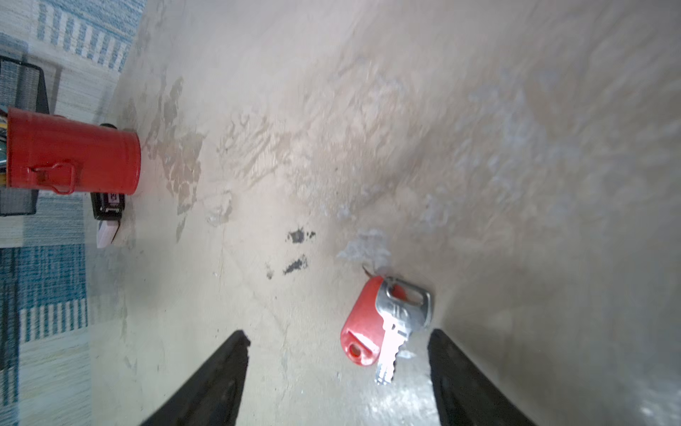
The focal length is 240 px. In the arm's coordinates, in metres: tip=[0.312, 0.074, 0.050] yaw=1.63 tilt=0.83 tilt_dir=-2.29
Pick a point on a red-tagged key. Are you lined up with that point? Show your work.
Red-tagged key: at (396, 321)
Spot straight below the gripper: (366, 326)
Offset right in the picture ≈ 0.015 m
Offset up in the picture ≈ 0.005 m
Picture right, in the arm's axes = (cos(yaw), sin(yaw)) = (cos(1.63), sin(1.63)) = (-0.059, 0.998)
Picture up, in the arm's axes = (-sin(yaw), cos(yaw)) = (-0.998, -0.059)
Move = offset right × picture right + offset up × picture up = 0.015 × (-0.059, 0.998) + 0.005 × (-0.998, -0.059) = (-0.006, 0.015) m
Goal = tip + move = (0.312, 0.074) + (-0.006, 0.015) = (0.306, 0.089) m
Distance to move = √((-0.006)² + 0.015²) = 0.016 m
Lined up (within 0.02 m)? 0.016 < 0.02, so yes
